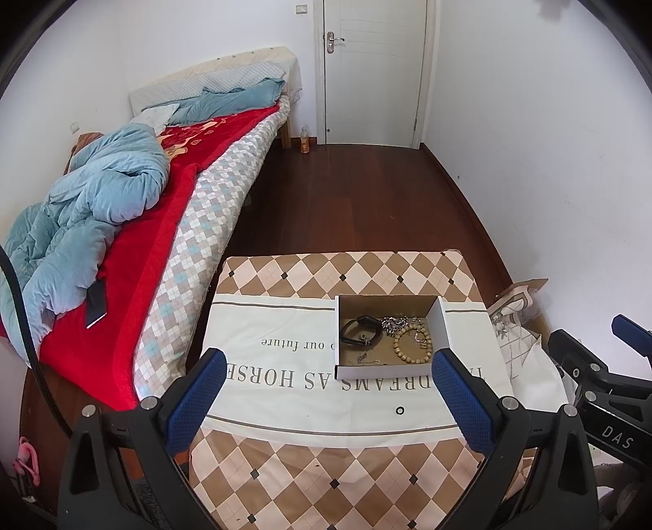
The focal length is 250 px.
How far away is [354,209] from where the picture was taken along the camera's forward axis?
1.406m

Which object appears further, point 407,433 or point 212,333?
point 212,333

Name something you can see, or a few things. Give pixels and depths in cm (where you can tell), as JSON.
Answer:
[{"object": "open cardboard box", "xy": [390, 369], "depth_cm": 34.2}, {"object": "silver chain", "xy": [393, 323]}, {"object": "wooden bead bracelet", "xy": [412, 345]}, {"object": "checkered cushion", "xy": [326, 480], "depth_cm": 27.9}, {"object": "black band", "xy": [361, 330]}]

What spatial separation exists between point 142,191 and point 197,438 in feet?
2.068

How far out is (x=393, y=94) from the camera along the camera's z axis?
64.28 inches

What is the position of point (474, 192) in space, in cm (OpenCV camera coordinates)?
(89.6, -51.4, 128.6)

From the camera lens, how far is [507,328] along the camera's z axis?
691 millimetres

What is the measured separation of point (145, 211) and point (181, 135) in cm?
94.8

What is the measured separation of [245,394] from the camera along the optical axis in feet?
1.201

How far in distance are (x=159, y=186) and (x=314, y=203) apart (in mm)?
980

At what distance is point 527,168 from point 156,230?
1407mm

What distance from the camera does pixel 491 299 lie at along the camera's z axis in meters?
1.005

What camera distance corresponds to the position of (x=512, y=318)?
0.755 m

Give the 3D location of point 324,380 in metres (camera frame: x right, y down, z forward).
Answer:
(-0.006, 0.169, 0.385)

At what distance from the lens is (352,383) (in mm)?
382

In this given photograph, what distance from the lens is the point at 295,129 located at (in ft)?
6.269

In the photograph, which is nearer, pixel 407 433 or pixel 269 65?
pixel 407 433
